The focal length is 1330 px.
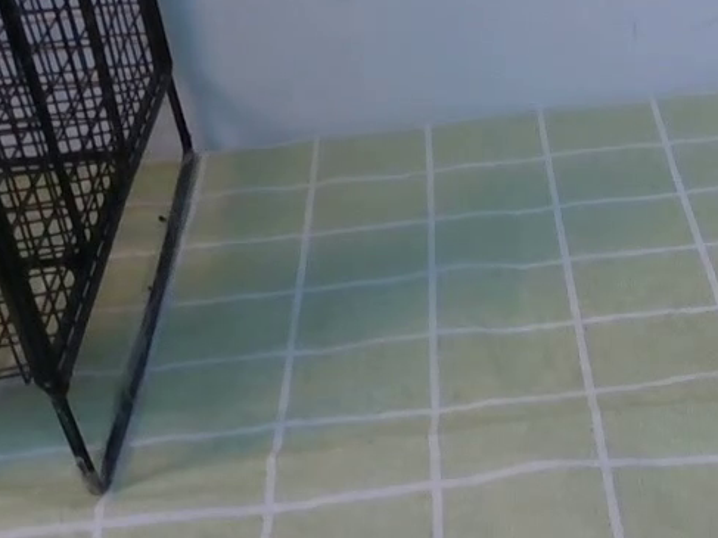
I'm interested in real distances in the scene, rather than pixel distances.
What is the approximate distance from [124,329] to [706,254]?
8.18 inches

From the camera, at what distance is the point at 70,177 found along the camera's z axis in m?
0.453

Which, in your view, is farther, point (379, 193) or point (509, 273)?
point (379, 193)

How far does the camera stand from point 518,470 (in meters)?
0.380

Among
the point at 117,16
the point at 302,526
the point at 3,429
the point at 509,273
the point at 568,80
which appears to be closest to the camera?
the point at 302,526

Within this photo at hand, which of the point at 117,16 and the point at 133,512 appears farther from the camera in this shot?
the point at 117,16

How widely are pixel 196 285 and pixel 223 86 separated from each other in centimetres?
12.2

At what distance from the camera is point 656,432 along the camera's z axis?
386mm

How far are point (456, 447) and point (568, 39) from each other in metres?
0.243

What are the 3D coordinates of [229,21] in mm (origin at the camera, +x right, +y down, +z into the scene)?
(-53, -103, 577)

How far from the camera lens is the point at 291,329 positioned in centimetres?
46.6

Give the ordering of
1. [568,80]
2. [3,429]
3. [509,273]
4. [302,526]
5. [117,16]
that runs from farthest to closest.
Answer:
[568,80] → [117,16] → [509,273] → [3,429] → [302,526]

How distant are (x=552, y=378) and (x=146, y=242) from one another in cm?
19.1

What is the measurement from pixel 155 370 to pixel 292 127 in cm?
17.7

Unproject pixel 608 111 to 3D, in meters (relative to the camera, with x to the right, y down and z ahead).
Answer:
(0.108, -0.068, 0.579)

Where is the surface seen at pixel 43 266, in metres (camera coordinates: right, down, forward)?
(-0.097, 0.000, 0.426)

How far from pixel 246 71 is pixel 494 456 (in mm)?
258

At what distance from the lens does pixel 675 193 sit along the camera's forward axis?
1.673ft

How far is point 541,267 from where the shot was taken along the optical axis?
0.477m

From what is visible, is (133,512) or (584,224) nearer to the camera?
(133,512)

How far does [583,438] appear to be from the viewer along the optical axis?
39.0 cm

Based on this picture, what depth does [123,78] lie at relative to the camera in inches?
20.75

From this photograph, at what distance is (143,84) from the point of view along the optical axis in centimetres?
55.2
